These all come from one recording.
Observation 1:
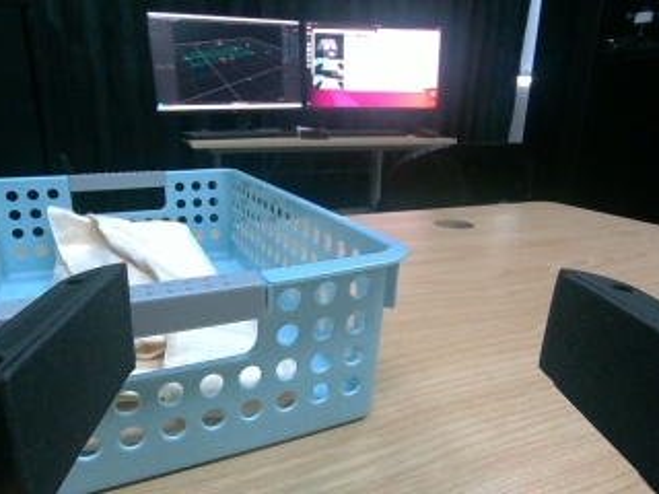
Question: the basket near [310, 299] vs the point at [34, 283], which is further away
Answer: the point at [34, 283]

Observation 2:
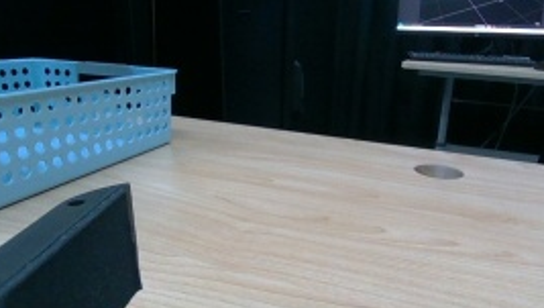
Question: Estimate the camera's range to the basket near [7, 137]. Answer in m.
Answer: approximately 0.330 meters

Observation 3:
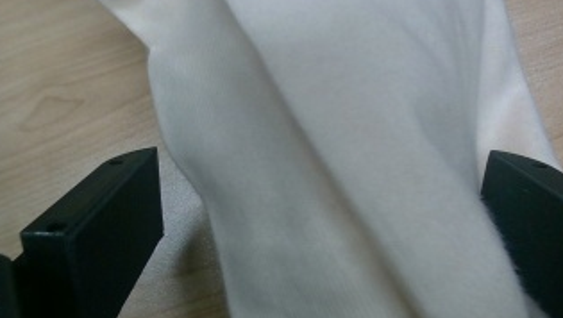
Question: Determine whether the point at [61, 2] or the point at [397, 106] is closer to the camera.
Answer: the point at [397, 106]

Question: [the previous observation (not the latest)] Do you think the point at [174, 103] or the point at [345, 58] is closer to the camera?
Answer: the point at [174, 103]

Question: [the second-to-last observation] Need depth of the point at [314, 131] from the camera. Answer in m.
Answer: approximately 2.033 meters

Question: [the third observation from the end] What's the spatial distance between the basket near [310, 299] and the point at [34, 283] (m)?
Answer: approximately 0.292 meters

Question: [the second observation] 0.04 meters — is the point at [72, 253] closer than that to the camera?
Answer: no

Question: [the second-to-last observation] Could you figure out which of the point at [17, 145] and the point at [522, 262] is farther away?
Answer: the point at [17, 145]

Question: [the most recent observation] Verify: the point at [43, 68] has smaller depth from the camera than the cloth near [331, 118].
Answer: no

